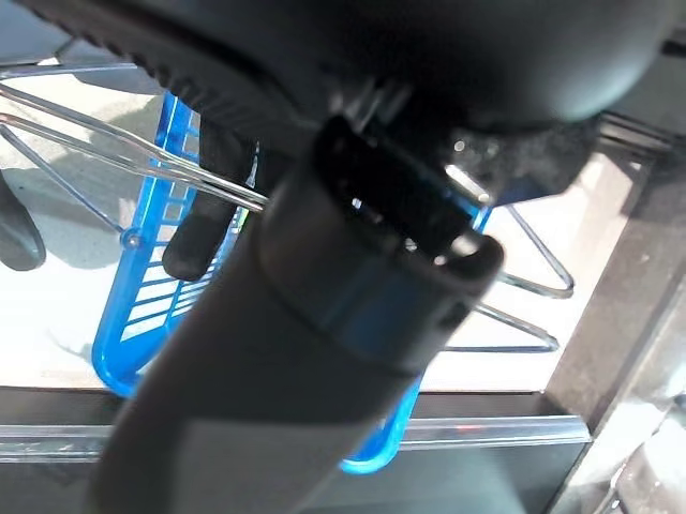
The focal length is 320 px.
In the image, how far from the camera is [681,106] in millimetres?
379

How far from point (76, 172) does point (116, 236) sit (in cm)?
9.1

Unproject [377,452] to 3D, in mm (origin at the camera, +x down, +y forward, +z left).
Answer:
(139, 252, -25)

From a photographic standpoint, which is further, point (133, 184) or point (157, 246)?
point (133, 184)

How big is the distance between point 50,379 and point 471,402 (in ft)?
2.46

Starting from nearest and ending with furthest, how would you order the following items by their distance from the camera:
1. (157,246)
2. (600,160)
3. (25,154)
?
(157,246)
(25,154)
(600,160)

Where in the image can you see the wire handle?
[118, 134]

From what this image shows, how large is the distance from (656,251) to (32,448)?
1.01 m

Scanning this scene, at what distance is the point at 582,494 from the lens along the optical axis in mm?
695

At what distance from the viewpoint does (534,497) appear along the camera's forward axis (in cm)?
67.6

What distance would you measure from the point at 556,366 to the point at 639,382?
0.15 m

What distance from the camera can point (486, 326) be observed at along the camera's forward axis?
618 millimetres

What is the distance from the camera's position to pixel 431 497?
0.60 metres

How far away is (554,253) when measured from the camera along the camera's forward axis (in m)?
0.59

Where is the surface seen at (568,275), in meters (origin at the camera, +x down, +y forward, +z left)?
(0.001, 0.611, -0.425)

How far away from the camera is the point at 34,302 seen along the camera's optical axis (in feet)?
1.46

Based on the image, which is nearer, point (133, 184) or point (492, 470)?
point (133, 184)

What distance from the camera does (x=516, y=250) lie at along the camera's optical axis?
1.863ft
